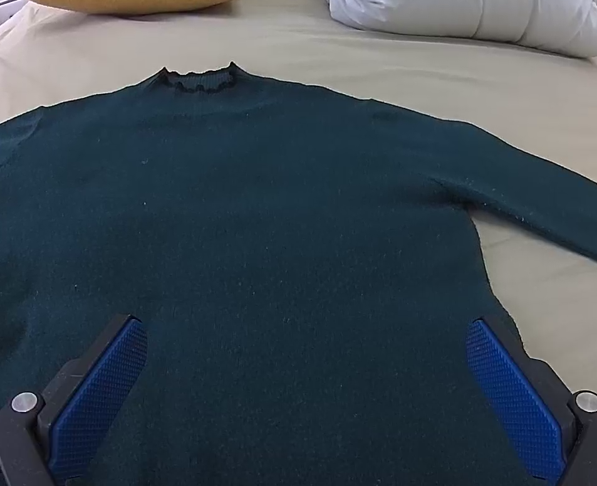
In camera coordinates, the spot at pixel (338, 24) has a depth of 65 cm.
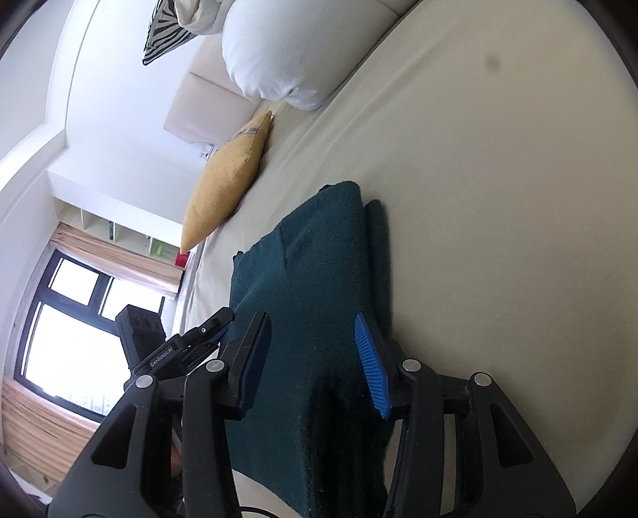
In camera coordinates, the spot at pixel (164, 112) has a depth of 147 cm.
